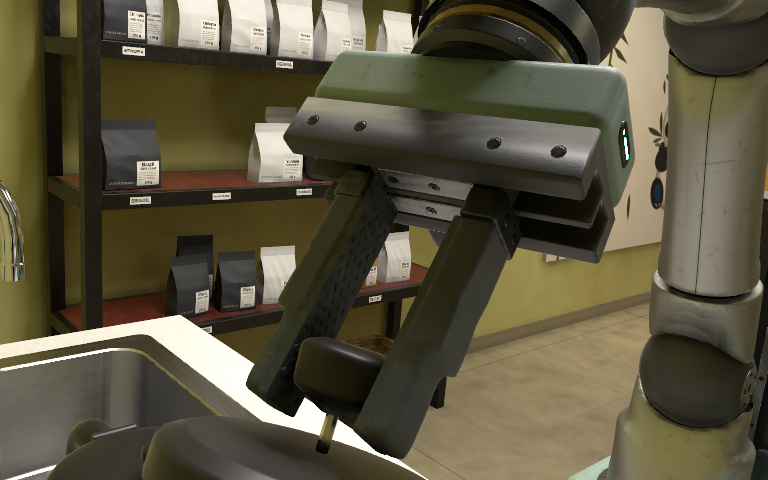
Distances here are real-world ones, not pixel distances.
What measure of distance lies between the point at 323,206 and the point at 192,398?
1900mm

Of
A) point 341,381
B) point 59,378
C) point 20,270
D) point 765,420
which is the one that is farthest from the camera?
point 59,378

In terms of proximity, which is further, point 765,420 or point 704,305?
point 765,420

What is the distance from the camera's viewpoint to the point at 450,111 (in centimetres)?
23.6

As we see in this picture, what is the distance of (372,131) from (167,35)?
2.253 m

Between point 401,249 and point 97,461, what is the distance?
239.7 cm

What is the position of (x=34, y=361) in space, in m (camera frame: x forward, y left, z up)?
(1.057, 0.520, -0.181)

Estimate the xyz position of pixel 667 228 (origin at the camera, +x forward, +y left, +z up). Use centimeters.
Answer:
(69.6, -27.8, 1.1)

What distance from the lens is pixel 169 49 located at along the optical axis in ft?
6.324

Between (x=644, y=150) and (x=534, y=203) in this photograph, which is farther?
(x=644, y=150)

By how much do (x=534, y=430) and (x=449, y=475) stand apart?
55.0 centimetres

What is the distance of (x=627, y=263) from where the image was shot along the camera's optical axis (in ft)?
15.123

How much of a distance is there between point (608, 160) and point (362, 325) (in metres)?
2.969

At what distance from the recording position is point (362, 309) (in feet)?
10.292

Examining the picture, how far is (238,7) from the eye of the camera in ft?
6.991

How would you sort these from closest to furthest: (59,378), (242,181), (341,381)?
(341,381) → (59,378) → (242,181)

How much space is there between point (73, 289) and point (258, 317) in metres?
0.594

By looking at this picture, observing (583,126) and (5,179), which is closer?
(583,126)

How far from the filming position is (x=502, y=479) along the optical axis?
2542 millimetres

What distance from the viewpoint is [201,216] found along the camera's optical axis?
2.517 meters

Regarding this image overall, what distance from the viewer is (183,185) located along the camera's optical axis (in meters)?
2.132

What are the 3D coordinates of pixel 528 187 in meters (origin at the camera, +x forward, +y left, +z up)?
(0.214, -0.044, 0.016)

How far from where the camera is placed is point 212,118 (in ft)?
8.074
